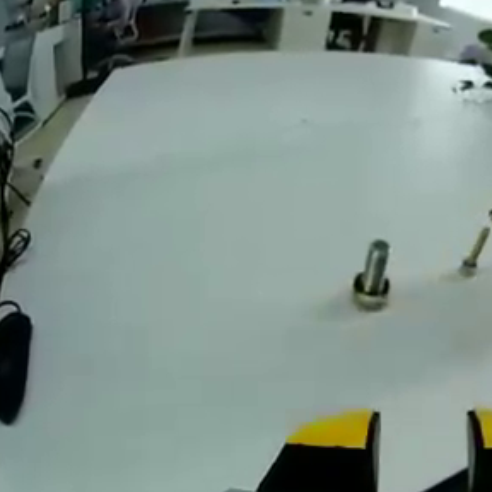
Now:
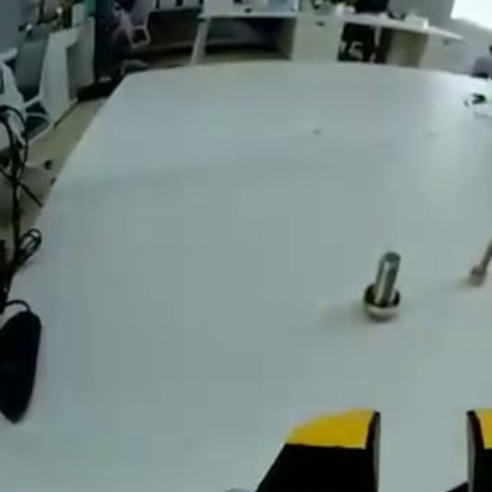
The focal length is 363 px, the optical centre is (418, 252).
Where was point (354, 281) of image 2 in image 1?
[342, 271]
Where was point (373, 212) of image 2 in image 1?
[361, 200]
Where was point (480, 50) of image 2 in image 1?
[469, 37]
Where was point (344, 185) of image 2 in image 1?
[332, 173]
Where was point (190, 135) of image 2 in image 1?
[177, 128]
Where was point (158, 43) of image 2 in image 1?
[145, 37]
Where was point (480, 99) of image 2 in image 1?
[469, 86]
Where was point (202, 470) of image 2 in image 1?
[194, 466]
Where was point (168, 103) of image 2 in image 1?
[155, 96]
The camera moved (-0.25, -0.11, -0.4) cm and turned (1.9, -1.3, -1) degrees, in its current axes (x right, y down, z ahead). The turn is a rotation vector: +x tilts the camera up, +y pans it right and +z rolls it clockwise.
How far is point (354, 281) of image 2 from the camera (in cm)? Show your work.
Match in image 1: (342, 271)
Lens distortion: small
With the camera's turn undone = (342, 271) rotated by (-1.9, 1.3, 1) degrees = (350, 282)
Shift in x = 350 - 354 = -4 px, too small to triangulate
Estimated depth ~ 37.4 cm
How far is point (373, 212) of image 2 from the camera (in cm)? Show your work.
Match in image 1: (361, 200)
Lens distortion: small
With the camera's turn undone = (361, 200) rotated by (-1.9, 1.3, 1) degrees = (370, 211)
Shift in x = 370 - 373 = -3 px, too small to triangulate
Estimated depth ~ 47.3 cm
